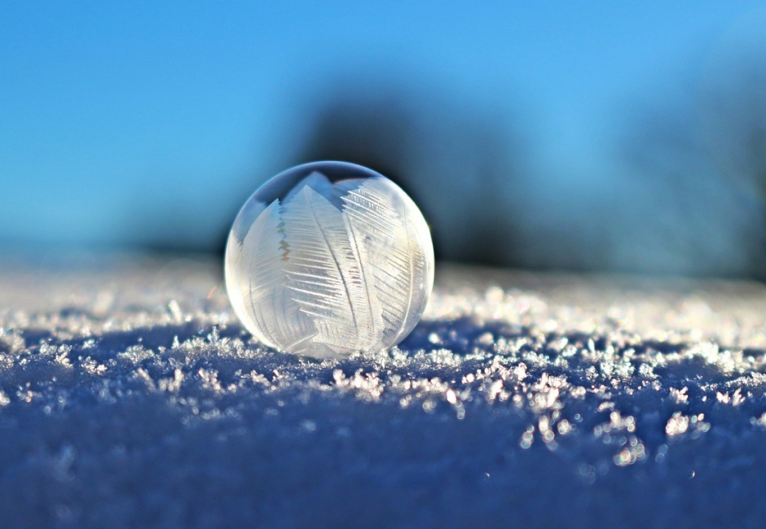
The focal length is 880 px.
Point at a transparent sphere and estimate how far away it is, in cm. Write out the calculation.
Pixel: (329, 261)
Opposite edges: (225, 264), (432, 259)
Size in the image = sqrt((432 - 225)^2 + (264 - 259)^2) = 207 px
True size ≈ 4.0 cm
Distance = focal length * true size / size in the image = 880 * 4.0 / 207 = 17.0 cm
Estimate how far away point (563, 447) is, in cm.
13.2
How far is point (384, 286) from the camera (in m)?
0.170
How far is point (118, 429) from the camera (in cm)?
13.3
